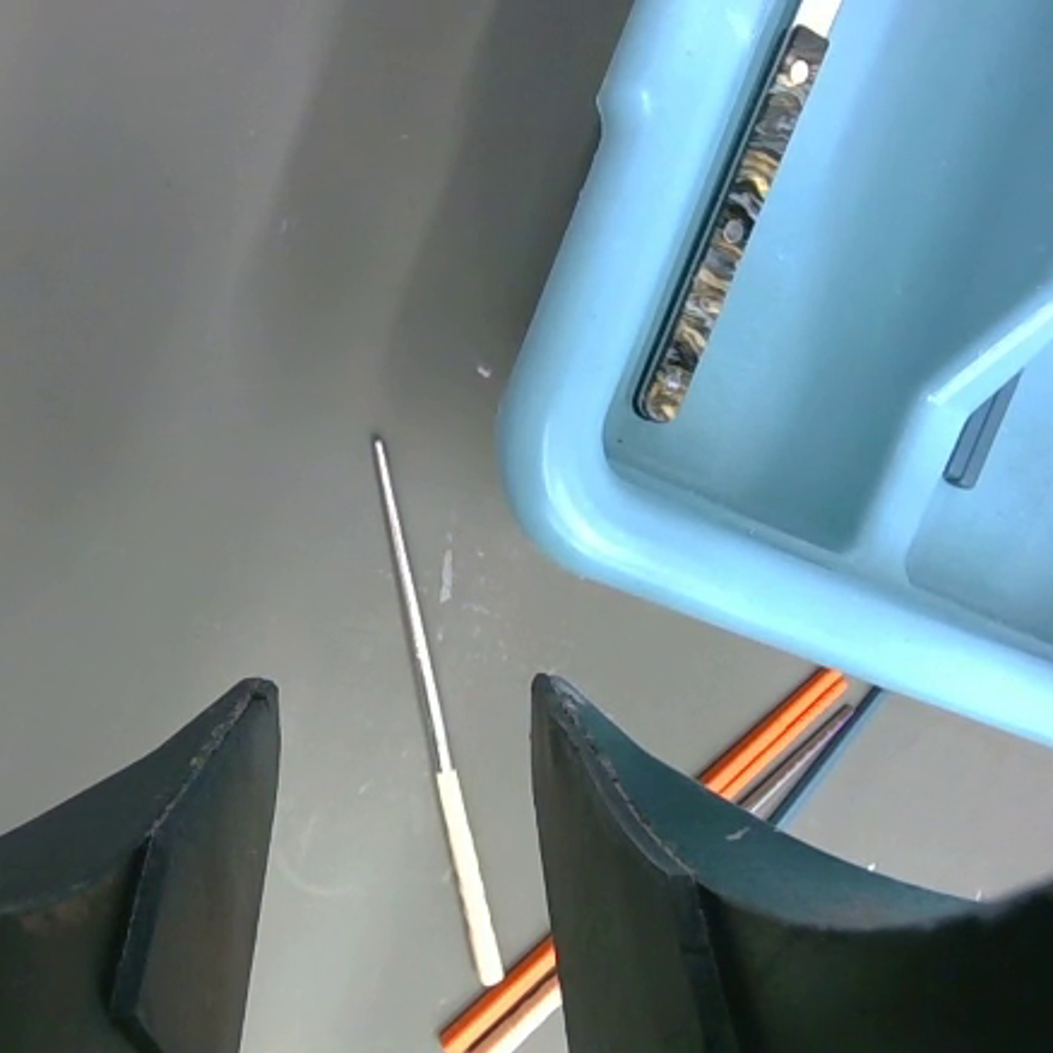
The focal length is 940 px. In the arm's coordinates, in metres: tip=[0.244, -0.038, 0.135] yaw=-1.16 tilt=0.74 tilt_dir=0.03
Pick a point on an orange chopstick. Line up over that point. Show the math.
Orange chopstick: at (744, 758)
Spot straight below the gripper: (268, 570)
Offset right in the image ~ 0.163 m
Offset up in the image ~ -0.076 m
Image right, in the arm's axes = (cos(yaw), sin(yaw)) = (cos(-1.16), sin(-1.16)) = (0.399, -0.917)
Image up, in the arm's axes = (-sin(yaw), cos(yaw)) = (0.917, 0.399)
Move = offset right * image right + offset up * image up = 0.163 * (0.399, -0.917) + (-0.076) * (0.917, 0.399) = (-0.005, -0.180) m
Goal = tip + move = (0.244, -0.038) + (-0.005, -0.180) = (0.239, -0.218) m
Length of the move = sqrt((-0.005)**2 + (-0.180)**2) = 0.180 m
Already lined up (within 0.02 m)? 0.180 >= 0.02, so no
